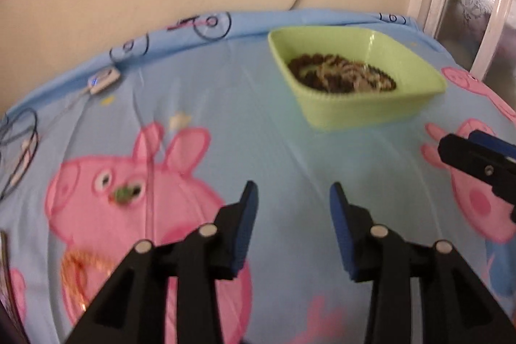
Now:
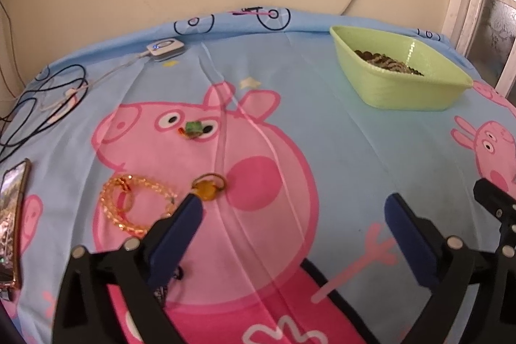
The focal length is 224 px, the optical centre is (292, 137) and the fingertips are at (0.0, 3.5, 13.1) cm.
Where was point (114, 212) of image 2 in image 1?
[75, 290]
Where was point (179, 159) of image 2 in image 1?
[115, 232]
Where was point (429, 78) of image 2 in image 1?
[387, 95]
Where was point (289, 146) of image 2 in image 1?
[217, 207]
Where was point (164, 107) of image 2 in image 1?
[99, 164]
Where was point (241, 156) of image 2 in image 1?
[168, 226]
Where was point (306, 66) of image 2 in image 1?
[244, 85]
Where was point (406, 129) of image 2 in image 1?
[363, 158]
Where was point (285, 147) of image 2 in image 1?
[212, 208]
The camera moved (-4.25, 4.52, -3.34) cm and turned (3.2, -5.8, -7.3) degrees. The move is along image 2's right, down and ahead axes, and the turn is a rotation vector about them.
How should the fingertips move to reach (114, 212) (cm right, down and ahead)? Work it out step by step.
In image 1: (75, 290)
Lens distortion: too large to triangulate
Estimated depth ~ 12.0 cm
Right of the camera ~ -13.2 cm
Down from the camera ~ 5.6 cm
From the fingertips = (right, down, depth) - fingertips = (-13.2, 5.6, 12.0) - (0.0, 3.5, 13.1) = (-13.2, 2.1, -1.1) cm
If I closed now, would that point be between the fingertips? no
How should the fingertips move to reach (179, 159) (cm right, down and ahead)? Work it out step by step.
In image 1: (115, 232)
Lens distortion: too large to triangulate
Estimated depth ~ 16.5 cm
Right of the camera ~ -9.2 cm
Down from the camera ~ 1.8 cm
From the fingertips = (right, down, depth) - fingertips = (-9.2, 1.8, 16.5) - (0.0, 3.5, 13.1) = (-9.2, -1.7, 3.4) cm
If I closed now, would that point be between the fingertips? no
